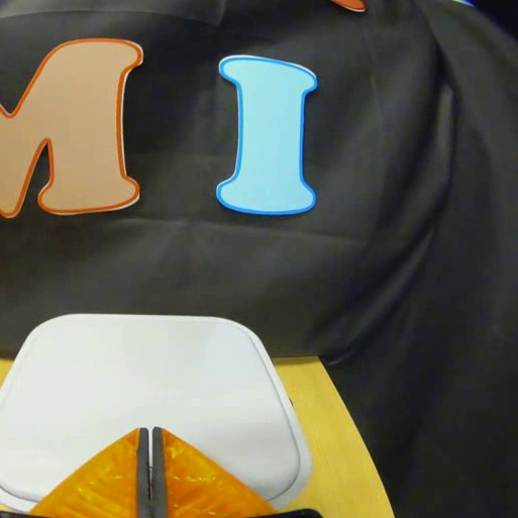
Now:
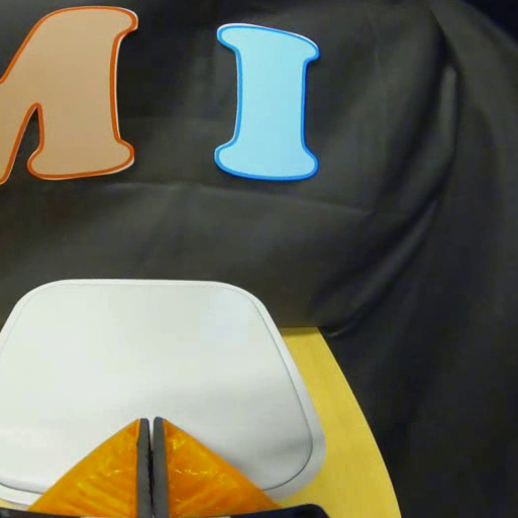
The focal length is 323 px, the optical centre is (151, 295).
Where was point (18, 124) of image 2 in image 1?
[29, 159]
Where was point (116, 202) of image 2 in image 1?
[122, 237]
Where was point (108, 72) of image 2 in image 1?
[115, 108]
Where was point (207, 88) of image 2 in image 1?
[209, 123]
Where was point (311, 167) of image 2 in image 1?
[309, 201]
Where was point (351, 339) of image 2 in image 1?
[351, 366]
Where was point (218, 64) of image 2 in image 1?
[220, 98]
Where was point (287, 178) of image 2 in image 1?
[286, 212]
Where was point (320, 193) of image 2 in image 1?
[318, 226]
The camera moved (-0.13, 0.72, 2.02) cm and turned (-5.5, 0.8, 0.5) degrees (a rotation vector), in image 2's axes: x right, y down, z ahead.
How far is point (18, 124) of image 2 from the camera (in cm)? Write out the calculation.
In image 1: (29, 159)
Lens distortion: too large to triangulate
Estimated depth ≈ 33.7 cm
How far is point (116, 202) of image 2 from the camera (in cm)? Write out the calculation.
In image 1: (122, 237)
Lens distortion: too large to triangulate
Estimated depth ≈ 44.2 cm
